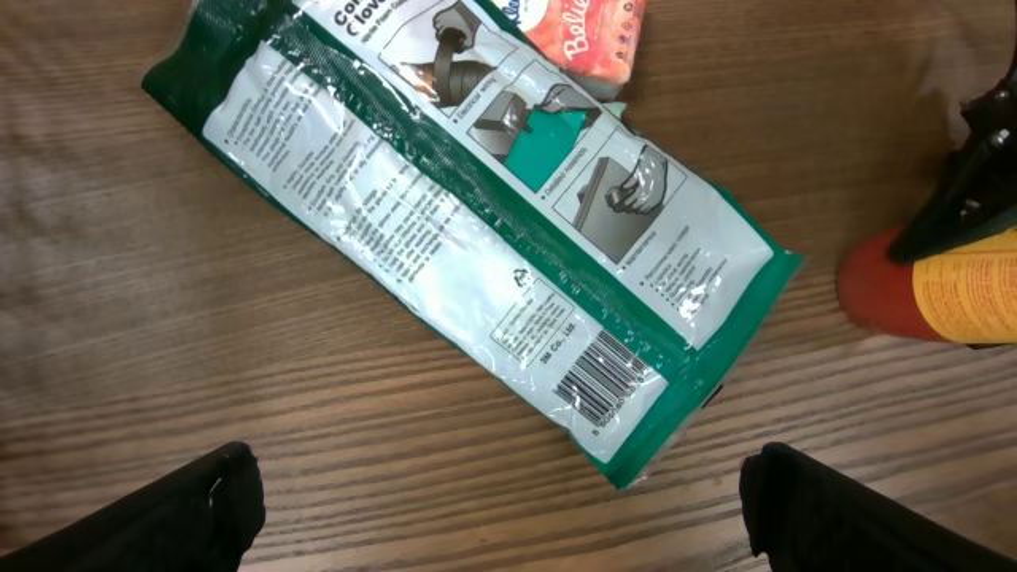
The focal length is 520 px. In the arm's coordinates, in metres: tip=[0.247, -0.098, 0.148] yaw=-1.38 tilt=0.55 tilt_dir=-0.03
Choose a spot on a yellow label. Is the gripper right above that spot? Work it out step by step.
Yellow label: pixel (965, 278)
Spot straight below the gripper: (464, 380)
Gap right in the picture ≈ 0.218 m
Gap up in the picture ≈ 0.049 m
Picture right, in the arm's axes = (cos(yaw), sin(yaw)) = (cos(-1.38), sin(-1.38)) = (0.190, -0.982)
Picture up, in the arm's axes = (-sin(yaw), cos(yaw)) = (0.982, 0.190)
Move = gap right * picture right + gap up * picture up = 0.218 * (0.190, -0.982) + 0.049 * (0.982, 0.190) = (0.090, -0.205) m
Goal = tip + move = (0.247, -0.098) + (0.090, -0.205) = (0.337, -0.303) m
Length of the move = sqrt(0.090^2 + (-0.205)^2) = 0.224 m
Lined up (within 0.02 m)? 0.224 >= 0.02, so no
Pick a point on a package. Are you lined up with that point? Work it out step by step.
Package: pixel (556, 245)
Spot straight below the gripper: (464, 380)
Gap right in the picture ≈ 0.036 m
Gap up in the picture ≈ 0.061 m
Picture right, in the arm's axes = (cos(yaw), sin(yaw)) = (cos(-1.38), sin(-1.38)) = (0.190, -0.982)
Picture up, in the arm's axes = (-sin(yaw), cos(yaw)) = (0.982, 0.190)
Move = gap right * picture right + gap up * picture up = 0.036 * (0.190, -0.982) + 0.061 * (0.982, 0.190) = (0.067, -0.024) m
Goal = tip + move = (0.247, -0.098) + (0.067, -0.024) = (0.314, -0.122) m
Length of the move = sqrt(0.067^2 + (-0.024)^2) = 0.071 m
Lined up (within 0.02 m)? 0.071 >= 0.02, so no
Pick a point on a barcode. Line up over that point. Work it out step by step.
Barcode: pixel (606, 375)
Spot straight below the gripper: (464, 380)
Gap right in the picture ≈ 0.062 m
Gap up in the picture ≈ 0.005 m
Picture right, in the arm's axes = (cos(yaw), sin(yaw)) = (cos(-1.38), sin(-1.38)) = (0.190, -0.982)
Picture up, in the arm's axes = (-sin(yaw), cos(yaw)) = (0.982, 0.190)
Move = gap right * picture right + gap up * picture up = 0.062 * (0.190, -0.982) + 0.005 * (0.982, 0.190) = (0.017, -0.060) m
Goal = tip + move = (0.247, -0.098) + (0.017, -0.060) = (0.264, -0.158) m
Length of the move = sqrt(0.017^2 + (-0.060)^2) = 0.062 m
Already lined up (within 0.02 m)? 0.062 >= 0.02, so no
